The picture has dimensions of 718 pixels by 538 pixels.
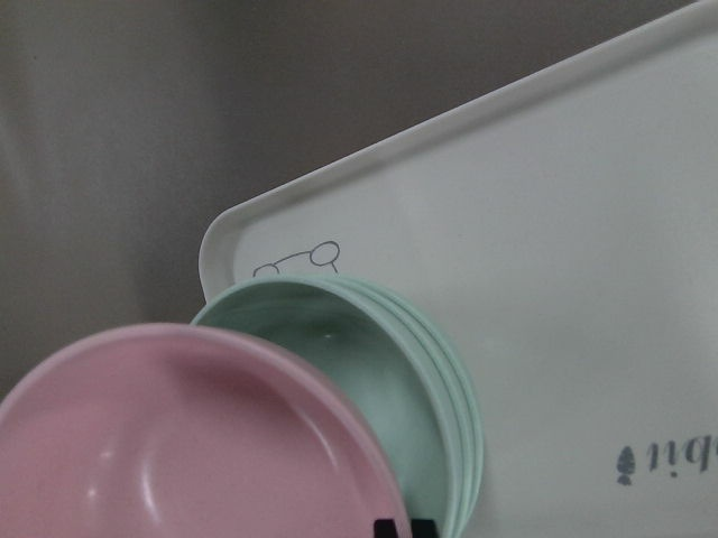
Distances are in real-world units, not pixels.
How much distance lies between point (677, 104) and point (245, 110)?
0.222 meters

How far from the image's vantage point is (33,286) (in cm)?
40.0

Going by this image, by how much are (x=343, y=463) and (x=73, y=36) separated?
0.359 metres

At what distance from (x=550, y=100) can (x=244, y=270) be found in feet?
0.621

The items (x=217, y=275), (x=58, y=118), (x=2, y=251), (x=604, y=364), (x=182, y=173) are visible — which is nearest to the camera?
(x=604, y=364)

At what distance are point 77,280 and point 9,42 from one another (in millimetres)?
199

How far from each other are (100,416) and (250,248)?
136mm

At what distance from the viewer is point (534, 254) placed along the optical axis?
0.239 metres

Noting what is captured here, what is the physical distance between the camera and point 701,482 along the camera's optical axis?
0.703ft

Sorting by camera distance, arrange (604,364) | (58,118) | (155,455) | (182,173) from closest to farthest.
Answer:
1. (155,455)
2. (604,364)
3. (182,173)
4. (58,118)

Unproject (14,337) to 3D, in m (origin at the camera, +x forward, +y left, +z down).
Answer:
(0.413, 0.277, 0.057)

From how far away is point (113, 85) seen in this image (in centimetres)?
35.4

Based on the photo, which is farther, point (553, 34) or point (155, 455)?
point (553, 34)

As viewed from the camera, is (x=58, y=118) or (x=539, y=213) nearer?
(x=539, y=213)

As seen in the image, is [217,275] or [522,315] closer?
[522,315]

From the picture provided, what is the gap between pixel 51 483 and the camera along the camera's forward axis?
190mm

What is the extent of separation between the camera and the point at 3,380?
0.423 m

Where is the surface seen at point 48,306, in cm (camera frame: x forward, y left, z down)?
(39.3, 23.6, 3.0)

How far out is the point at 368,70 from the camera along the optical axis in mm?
274

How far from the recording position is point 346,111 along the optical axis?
28.0 cm

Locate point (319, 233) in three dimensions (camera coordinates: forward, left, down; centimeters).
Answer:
(28.7, 2.3, -1.9)

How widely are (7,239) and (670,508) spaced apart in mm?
472

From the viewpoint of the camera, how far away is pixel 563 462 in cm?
23.7
